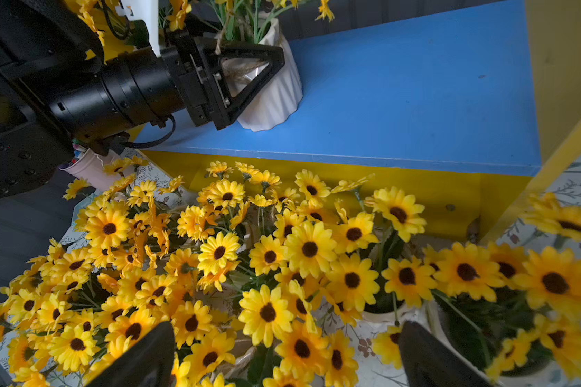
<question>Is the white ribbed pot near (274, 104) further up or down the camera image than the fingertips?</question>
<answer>In the camera image, the white ribbed pot near (274, 104) appears further up.</answer>
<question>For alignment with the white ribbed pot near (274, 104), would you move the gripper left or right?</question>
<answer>Left, I think.</answer>
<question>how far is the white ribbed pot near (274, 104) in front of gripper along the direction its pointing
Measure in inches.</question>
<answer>About 9 inches along the axis.</answer>
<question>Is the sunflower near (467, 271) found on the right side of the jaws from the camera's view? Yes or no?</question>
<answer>Yes</answer>
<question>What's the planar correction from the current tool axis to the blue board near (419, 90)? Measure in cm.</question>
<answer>It's 12 centimeters right and 8 centimeters up.</answer>
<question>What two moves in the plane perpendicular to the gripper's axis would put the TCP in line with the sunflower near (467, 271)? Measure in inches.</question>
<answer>You'd move 5 inches right and 1 inch down.</answer>
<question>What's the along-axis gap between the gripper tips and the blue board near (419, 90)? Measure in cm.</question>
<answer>19 centimeters ahead.</answer>
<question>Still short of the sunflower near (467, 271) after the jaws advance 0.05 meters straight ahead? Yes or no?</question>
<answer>Yes</answer>
